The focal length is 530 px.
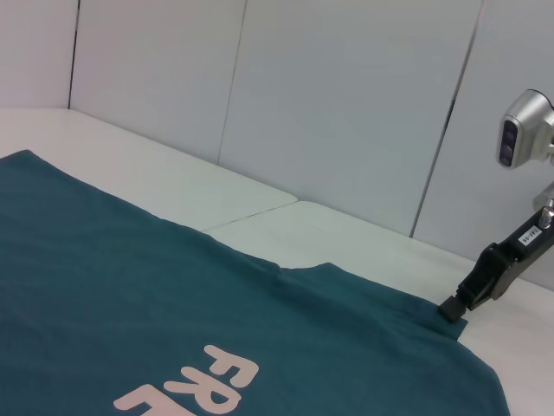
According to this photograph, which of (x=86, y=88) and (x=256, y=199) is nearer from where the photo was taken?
(x=256, y=199)

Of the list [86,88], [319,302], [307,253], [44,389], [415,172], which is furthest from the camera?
[86,88]

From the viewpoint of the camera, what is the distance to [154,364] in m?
0.38

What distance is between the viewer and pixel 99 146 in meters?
0.92

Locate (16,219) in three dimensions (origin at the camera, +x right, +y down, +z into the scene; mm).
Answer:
(-267, 9, 558)

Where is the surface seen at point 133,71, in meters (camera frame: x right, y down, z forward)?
(-0.272, -0.277, 1.050)

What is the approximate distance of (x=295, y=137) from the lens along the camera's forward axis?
905 mm

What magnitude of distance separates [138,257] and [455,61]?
0.53 meters

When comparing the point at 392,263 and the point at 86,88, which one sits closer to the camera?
the point at 392,263

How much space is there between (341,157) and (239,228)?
25.8 centimetres

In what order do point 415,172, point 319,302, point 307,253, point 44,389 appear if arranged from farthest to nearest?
point 415,172 → point 307,253 → point 319,302 → point 44,389

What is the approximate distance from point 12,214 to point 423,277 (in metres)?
0.49

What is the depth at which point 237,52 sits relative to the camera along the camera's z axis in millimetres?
933

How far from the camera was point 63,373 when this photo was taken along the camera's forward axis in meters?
0.35

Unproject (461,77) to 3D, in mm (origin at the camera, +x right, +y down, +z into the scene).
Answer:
(274, -192, 764)

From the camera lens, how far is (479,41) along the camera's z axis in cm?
74.6

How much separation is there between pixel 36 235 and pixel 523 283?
0.64 meters

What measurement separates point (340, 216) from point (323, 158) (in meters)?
0.10

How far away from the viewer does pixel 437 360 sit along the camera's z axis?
1.550 ft

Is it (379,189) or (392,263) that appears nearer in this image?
(392,263)

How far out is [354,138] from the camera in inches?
33.62

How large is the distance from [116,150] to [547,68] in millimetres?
679

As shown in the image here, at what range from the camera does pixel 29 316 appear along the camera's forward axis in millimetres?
404
